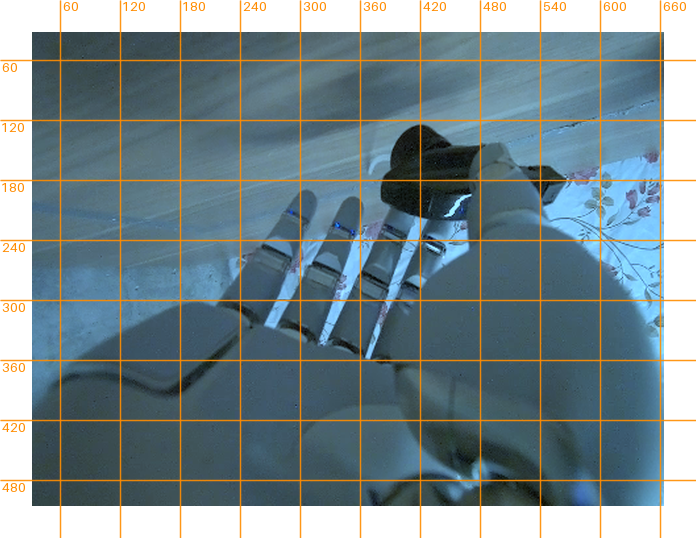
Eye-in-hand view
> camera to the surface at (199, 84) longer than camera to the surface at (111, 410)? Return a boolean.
true
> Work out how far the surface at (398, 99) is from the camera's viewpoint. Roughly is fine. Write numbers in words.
one hundred seventy-eight millimetres
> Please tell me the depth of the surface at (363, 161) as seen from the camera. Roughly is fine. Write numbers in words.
two hundred sixty millimetres
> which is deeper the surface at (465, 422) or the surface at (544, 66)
the surface at (544, 66)
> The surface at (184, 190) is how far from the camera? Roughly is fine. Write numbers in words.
two hundred fifty millimetres
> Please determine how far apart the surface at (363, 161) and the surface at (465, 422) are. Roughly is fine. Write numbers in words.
two hundred forty-one millimetres
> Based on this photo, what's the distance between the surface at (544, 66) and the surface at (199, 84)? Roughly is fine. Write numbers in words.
one hundred eighty-nine millimetres
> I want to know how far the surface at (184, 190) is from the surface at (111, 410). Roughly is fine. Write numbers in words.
two hundred thirty-six millimetres
